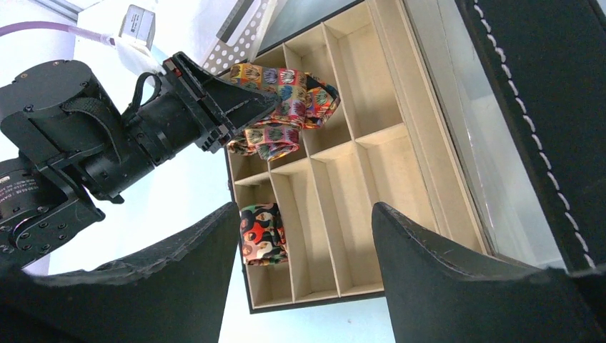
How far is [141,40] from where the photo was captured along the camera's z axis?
0.297m

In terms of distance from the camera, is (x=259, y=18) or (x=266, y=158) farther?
(x=259, y=18)

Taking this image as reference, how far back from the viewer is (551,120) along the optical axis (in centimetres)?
7.3

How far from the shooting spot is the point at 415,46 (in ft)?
1.021

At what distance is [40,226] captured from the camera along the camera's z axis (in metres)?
0.249

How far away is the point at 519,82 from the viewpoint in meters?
0.077

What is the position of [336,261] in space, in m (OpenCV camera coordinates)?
(0.036, 0.103, 0.356)

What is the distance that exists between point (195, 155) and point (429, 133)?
377mm

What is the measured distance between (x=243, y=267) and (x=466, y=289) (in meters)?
0.368

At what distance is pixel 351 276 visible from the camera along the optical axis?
1.214 feet

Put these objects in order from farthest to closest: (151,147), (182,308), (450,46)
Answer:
(450,46) > (151,147) > (182,308)

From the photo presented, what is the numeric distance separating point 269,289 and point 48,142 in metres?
0.293

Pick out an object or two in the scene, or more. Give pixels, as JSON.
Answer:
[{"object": "glass lid", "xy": [479, 143]}]

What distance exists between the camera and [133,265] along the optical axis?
0.256 feet

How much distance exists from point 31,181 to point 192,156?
27.9 cm

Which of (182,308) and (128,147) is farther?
(128,147)

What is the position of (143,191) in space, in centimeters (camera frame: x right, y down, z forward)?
(-30.2, 3.7, 57.0)

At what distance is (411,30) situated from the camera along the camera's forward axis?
0.315 meters
